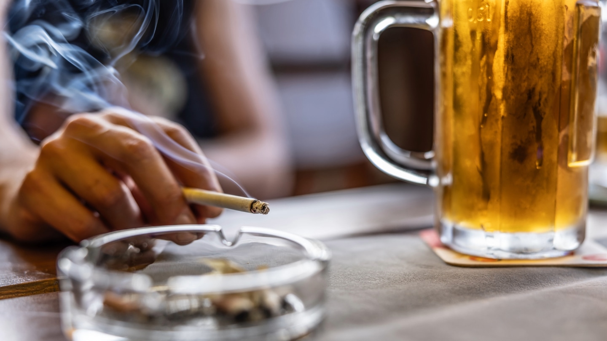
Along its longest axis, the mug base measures 78 mm.
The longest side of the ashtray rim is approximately 110 mm.
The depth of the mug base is 408 mm.
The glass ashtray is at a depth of 287 mm.
